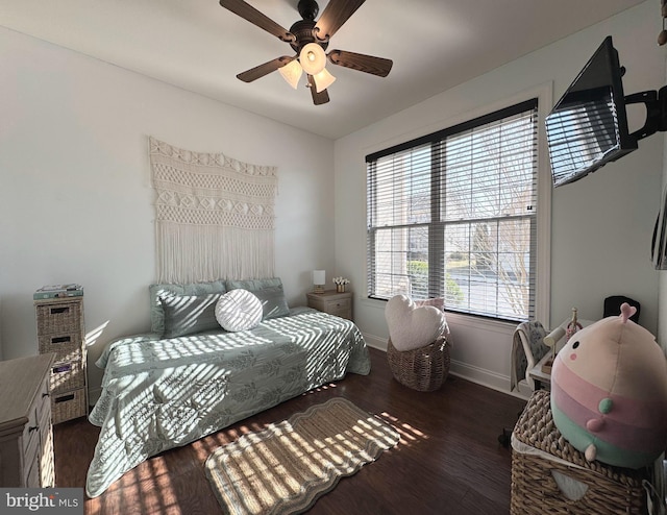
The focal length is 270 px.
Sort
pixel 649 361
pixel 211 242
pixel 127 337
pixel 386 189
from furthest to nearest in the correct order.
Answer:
1. pixel 386 189
2. pixel 211 242
3. pixel 127 337
4. pixel 649 361

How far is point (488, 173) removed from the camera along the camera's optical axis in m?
2.51

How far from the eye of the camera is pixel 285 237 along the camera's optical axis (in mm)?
3543

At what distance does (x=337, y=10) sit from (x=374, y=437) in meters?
2.64

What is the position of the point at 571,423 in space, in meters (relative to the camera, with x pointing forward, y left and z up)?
(0.95, -0.83, -0.58)

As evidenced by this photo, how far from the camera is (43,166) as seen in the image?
6.95ft

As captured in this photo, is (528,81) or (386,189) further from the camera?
(386,189)

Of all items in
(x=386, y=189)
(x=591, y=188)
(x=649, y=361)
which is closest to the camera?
(x=649, y=361)

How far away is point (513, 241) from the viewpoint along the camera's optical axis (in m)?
2.38

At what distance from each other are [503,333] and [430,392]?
2.75 feet

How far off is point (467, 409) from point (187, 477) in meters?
2.02

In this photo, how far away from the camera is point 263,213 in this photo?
3.30 metres

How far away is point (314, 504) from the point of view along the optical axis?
1400 mm

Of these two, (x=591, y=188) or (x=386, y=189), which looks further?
(x=386, y=189)

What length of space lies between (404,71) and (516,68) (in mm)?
920

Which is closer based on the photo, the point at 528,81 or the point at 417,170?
the point at 528,81

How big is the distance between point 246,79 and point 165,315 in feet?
6.79

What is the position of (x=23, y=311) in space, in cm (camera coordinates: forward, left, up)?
(206, 234, -40)

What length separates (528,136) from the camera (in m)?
2.27

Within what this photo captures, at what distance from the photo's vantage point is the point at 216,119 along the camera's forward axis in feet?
9.70

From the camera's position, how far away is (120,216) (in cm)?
244

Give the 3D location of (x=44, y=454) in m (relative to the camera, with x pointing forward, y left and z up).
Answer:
(1.08, 1.14, -0.78)

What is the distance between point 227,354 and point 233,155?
2169mm
